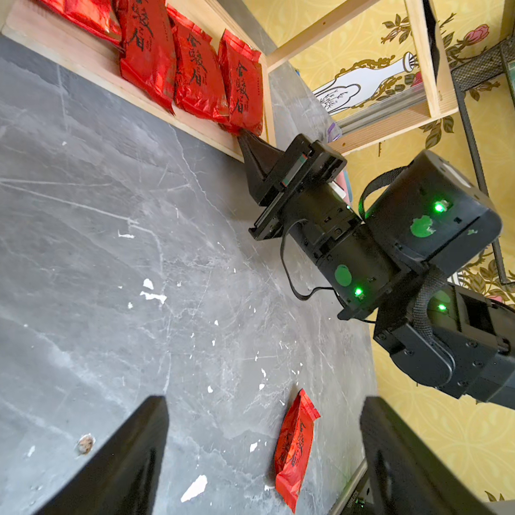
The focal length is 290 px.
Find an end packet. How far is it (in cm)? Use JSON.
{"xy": [240, 85], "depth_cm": 31.1}
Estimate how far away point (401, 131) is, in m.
0.312
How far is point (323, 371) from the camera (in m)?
0.456
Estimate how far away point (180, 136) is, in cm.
28.9
